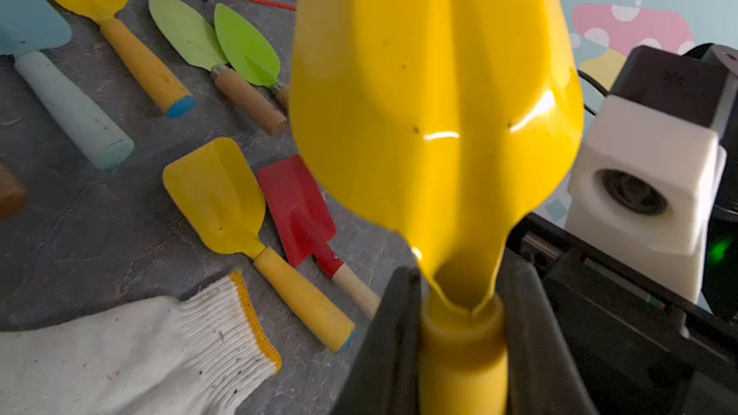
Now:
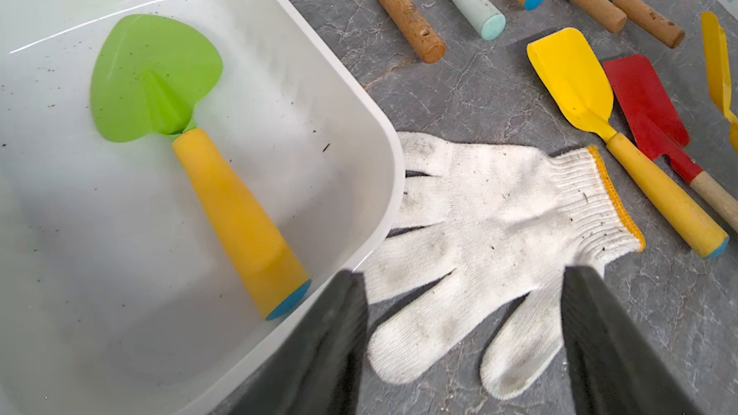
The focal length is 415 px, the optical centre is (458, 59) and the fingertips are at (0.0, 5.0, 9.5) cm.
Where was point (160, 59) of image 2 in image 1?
out of view
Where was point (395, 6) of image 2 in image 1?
out of view
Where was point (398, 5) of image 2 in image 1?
out of view
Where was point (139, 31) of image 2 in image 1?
out of view
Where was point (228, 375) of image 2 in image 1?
out of view
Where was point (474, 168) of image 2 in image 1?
[63, 357]
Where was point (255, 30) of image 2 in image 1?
out of view
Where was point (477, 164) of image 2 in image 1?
[70, 349]
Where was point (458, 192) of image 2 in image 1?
[31, 401]
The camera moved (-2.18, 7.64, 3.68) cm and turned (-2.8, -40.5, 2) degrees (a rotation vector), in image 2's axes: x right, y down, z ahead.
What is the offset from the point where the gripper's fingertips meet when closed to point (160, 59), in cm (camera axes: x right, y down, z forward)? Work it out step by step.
In image 1: out of view, so can't triangulate
Depth by eye ≈ 24.4 cm
Right of the camera = (x − centre x) × depth / focal length = (160 − 458) × 24.4 / 415 = -17.5 cm
Down from the camera = (y − centre y) × depth / focal length = (59 − 59) × 24.4 / 415 = 0.0 cm
From the fingertips = (right, down, depth) − fingertips = (-17.5, 0.0, 24.4) − (0.0, 5.0, 9.5) = (-17.5, -5.0, 14.9) cm
Between the fingers? no
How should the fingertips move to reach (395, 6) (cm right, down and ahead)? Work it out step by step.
In image 1: out of view, so can't triangulate
Depth by eye ≈ 34.2 cm
Right of the camera ≈ -5.1 cm
Down from the camera ≈ -4.1 cm
From the fingertips = (right, down, depth) − fingertips = (-5.1, -4.1, 34.2) − (0.0, 5.0, 9.5) = (-5.1, -9.1, 24.7) cm
Between the fingers? no
